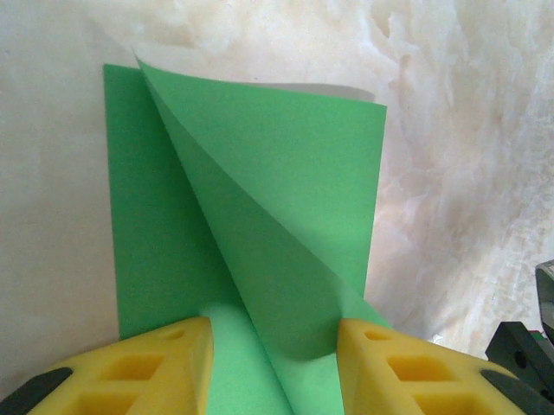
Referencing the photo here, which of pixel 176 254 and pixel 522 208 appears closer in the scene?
pixel 176 254

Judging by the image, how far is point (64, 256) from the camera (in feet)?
0.226

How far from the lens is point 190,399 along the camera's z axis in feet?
0.242

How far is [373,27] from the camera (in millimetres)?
124

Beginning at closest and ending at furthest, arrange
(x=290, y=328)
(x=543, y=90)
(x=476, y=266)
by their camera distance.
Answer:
(x=290, y=328) → (x=476, y=266) → (x=543, y=90)

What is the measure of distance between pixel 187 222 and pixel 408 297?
13.8 cm

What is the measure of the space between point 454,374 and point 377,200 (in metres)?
0.088

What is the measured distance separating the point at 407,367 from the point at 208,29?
9.0 centimetres

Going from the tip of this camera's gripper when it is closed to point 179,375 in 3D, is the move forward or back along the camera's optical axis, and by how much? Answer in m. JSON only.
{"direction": "back", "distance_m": 0.028}

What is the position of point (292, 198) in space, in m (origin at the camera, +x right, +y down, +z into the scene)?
(0.006, -0.004, 0.106)

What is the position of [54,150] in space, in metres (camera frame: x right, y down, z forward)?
(-0.042, -0.012, 0.065)

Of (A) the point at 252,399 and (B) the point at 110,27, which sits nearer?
(B) the point at 110,27

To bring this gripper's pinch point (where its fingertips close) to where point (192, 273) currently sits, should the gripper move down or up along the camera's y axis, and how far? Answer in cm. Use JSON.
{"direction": "up", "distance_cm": 1.8}

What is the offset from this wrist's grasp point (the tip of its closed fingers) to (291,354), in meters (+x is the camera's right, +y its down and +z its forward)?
(0.005, 0.007, 0.003)

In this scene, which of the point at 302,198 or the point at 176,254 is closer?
the point at 176,254

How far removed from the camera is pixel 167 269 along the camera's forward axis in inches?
3.30

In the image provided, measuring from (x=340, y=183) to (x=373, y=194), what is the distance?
2.3cm

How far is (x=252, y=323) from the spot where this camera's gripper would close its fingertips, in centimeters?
1.2

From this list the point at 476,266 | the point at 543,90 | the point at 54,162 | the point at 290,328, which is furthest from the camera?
the point at 543,90

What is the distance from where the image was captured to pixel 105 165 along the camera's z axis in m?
0.071

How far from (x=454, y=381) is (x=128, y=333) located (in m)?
0.070

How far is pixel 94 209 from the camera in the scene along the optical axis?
71 mm

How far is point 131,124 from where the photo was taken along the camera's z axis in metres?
0.073

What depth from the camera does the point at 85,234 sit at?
7.1 cm

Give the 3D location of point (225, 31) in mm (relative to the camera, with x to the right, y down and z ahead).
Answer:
(-11, -45, 85)

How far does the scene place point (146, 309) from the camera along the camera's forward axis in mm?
82

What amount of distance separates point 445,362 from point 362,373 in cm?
1.6
